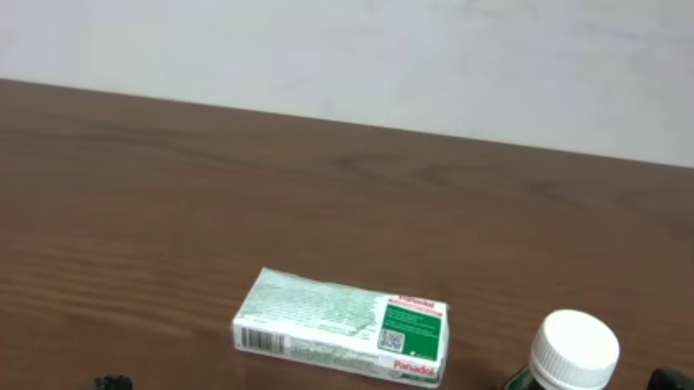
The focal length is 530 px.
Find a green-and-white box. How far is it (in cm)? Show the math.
Position in the image: (332, 325)
Endpoints: (241, 308), (446, 347)
Size in pixels = √((446 - 241)² + (347 - 308)²) = 209 px
True size ≈ 12.2 cm
Depth = focal length · true size / size in pixels = 530 · 12.2 / 209 = 30.9 cm
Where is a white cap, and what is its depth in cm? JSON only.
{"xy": [575, 351], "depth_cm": 19.5}
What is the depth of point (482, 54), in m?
0.574
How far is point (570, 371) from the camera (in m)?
0.193
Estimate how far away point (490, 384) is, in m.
0.316
